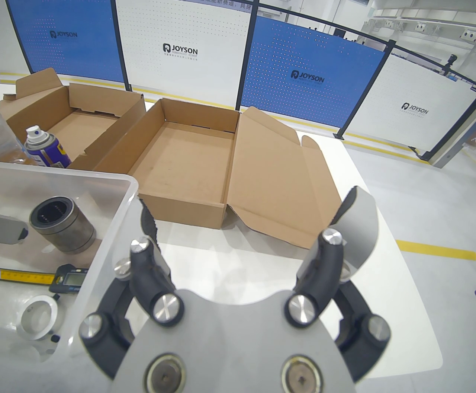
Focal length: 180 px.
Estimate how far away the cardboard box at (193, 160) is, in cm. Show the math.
Physical size ≈ 48.2 cm
Endpoints: (115, 145), (336, 188)
Size in the image = √((336 - 115)² + (188 - 145)²) = 225 px
Distance from the camera = focal length · physical size / size in the image = 180 · 48.2 / 225 = 38.6 cm
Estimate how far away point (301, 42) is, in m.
1.789
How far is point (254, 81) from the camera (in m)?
2.120
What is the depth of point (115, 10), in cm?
171.0
